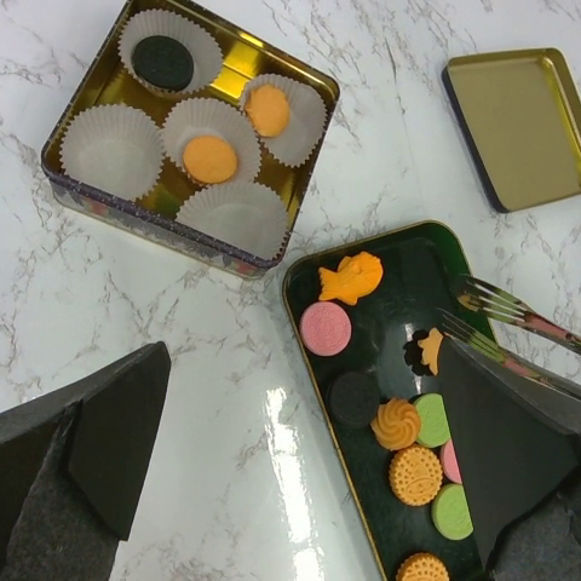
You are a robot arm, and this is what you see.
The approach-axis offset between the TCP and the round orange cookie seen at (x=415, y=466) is 5.6 cm.
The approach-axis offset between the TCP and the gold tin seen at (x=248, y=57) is 31.2 cm.
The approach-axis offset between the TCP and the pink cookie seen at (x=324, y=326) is 14.5 cm.
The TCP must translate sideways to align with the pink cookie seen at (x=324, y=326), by 1.7 cm to the right.
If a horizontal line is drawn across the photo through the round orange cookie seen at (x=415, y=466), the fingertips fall above it.
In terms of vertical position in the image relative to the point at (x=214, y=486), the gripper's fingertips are further up.
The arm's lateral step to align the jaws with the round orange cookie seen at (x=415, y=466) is 9.2 cm to the right.
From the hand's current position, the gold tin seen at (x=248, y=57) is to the left.
